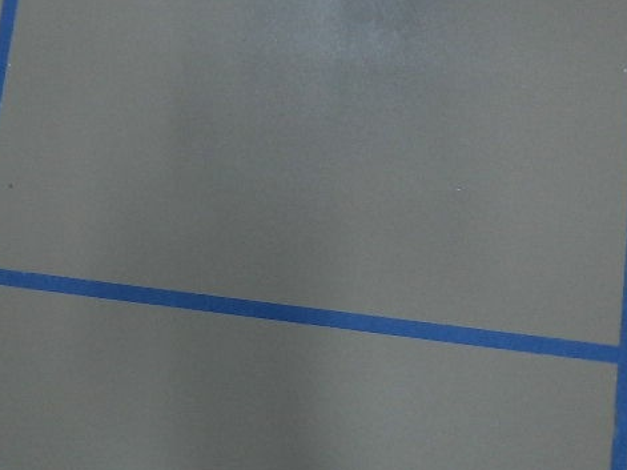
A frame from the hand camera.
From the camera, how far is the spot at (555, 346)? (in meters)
0.377m.
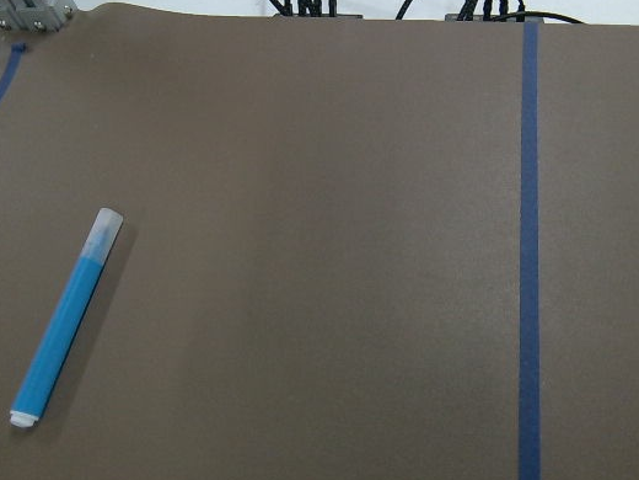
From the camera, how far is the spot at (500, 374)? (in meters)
0.300m.
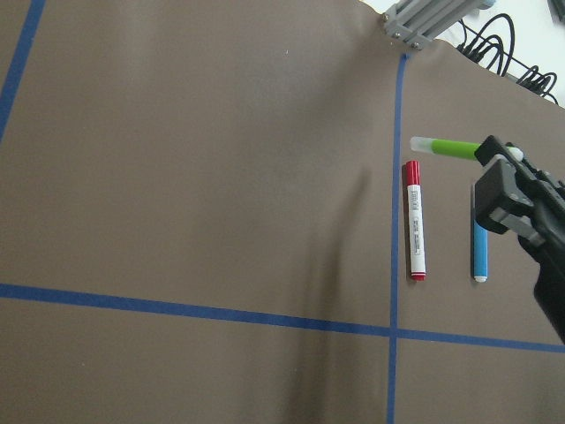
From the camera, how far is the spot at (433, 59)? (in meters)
0.567m.
